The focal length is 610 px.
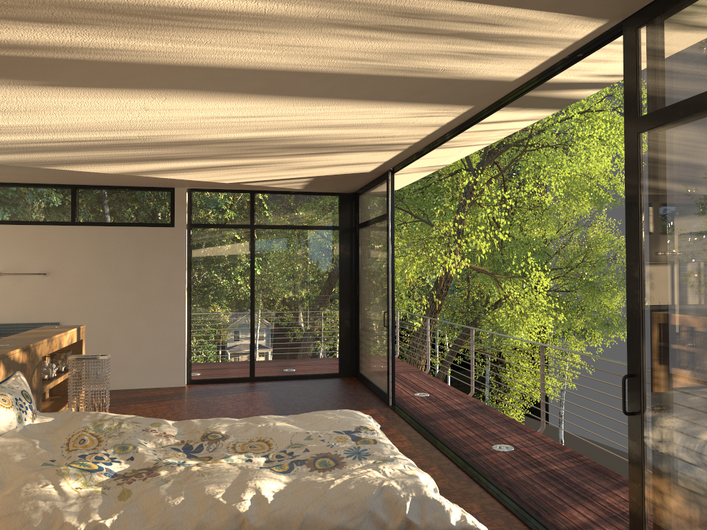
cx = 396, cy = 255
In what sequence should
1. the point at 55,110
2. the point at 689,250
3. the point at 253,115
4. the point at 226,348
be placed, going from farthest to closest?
the point at 226,348
the point at 253,115
the point at 55,110
the point at 689,250

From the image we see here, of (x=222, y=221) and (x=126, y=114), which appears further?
(x=222, y=221)

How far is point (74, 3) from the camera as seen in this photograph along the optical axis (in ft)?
5.51

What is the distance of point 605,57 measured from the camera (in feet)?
10.4

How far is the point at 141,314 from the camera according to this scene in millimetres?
7467

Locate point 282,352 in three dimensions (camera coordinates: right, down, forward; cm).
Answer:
(-150, 126, 800)

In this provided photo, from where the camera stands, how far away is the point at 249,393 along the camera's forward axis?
23.5 feet

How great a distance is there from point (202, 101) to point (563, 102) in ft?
8.41

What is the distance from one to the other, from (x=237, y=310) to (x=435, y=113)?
487cm

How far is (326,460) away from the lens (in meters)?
2.70

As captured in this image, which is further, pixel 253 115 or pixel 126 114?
pixel 253 115

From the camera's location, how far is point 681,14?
225cm

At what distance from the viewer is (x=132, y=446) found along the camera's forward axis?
9.06 ft

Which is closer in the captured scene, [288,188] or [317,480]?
[317,480]

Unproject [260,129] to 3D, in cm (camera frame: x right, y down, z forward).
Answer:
(-80, -74, 358)

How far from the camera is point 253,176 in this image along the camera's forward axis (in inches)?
213

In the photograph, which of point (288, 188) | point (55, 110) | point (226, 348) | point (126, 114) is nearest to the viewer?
point (55, 110)

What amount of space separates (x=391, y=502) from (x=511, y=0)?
1.87 meters

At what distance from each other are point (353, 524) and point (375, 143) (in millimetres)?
3090

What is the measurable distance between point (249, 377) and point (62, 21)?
6586 mm

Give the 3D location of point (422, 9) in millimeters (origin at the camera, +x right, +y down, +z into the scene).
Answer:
(91, -852, 2108)

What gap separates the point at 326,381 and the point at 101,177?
158 inches

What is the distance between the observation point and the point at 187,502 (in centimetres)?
218
